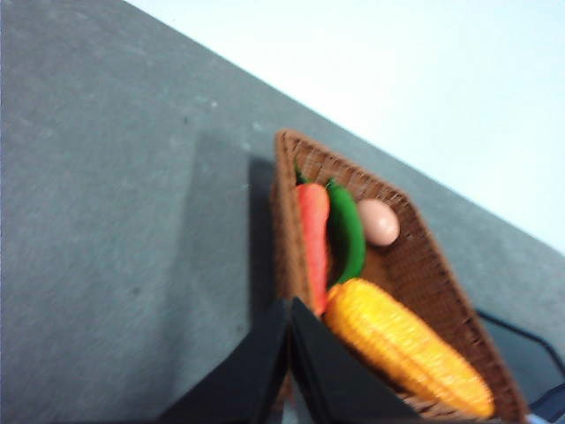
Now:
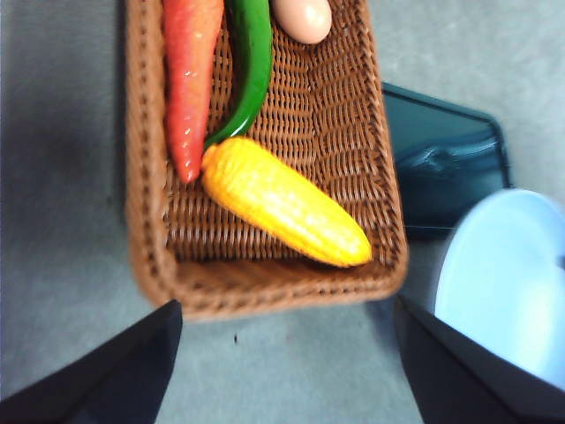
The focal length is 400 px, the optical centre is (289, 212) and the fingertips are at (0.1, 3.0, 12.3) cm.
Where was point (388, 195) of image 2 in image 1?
[490, 352]
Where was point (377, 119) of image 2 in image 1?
[456, 292]
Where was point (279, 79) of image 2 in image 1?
[365, 265]
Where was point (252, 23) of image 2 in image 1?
[349, 218]
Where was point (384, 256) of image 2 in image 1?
[504, 413]
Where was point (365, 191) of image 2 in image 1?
[464, 351]
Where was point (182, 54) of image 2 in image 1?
[307, 224]
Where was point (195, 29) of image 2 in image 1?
[315, 211]
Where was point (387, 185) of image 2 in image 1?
[486, 343]
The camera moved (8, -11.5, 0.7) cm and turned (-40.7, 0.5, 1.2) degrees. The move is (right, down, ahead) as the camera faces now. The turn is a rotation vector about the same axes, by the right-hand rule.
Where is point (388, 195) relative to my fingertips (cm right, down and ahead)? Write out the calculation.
In image 1: (490, 352)
Lens distortion: small
Corrected for the turn = (490, 352) rotated by (40.7, -0.5, -1.2) degrees = (489, 51)
Shift in y = 51 - 195 = -144 px
Pixels from centre = 51 - 212 = -161 px
Depth = (focal length · move down - pixels from centre · move ahead) / shift = (400 · (-11.5) - (-161) · 0.7) / (-144) = (-4600 - (-112.7)) / (-144) = -4487.3 / (-144) = 31.2 cm
Right of the camera = (x - centre x) · depth / focal length = (388 - 289) · 31.2 / 400 = 7.7 cm
Down from the camera = (y - centre y) · depth / focal length = (195 - 212) · 31.2 / 400 = -1.3 cm
Offset = (right, down, depth) - fingertips = (7.7, -1.3, 31.2) - (0.1, 3.0, 12.3) = (7.6, -4.3, 18.9) cm
Between the fingers? no
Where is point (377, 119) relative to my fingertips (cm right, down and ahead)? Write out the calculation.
In image 1: (456, 292)
Lens distortion: small
Corrected for the turn = (456, 292) rotated by (40.7, -0.5, -1.2) degrees = (471, -17)
Shift in y = -17 - 119 = -136 px
Pixels from centre = -17 - 212 = -229 px
Depth = (focal length · move down - pixels from centre · move ahead) / shift = (400 · (-11.5) - (-229) · 0.7) / (-136) = (-4600 - (-160.3)) / (-136) = -4439.7 / (-136) = 32.6 cm
Right of the camera = (x - centre x) · depth / focal length = (377 - 289) · 32.6 / 400 = 7.2 cm
Down from the camera = (y - centre y) · depth / focal length = (119 - 212) · 32.6 / 400 = -7.6 cm
Offset = (right, down, depth) - fingertips = (7.2, -7.6, 32.6) - (0.1, 3.0, 12.3) = (7.1, -10.6, 20.3) cm
Between the fingers? no
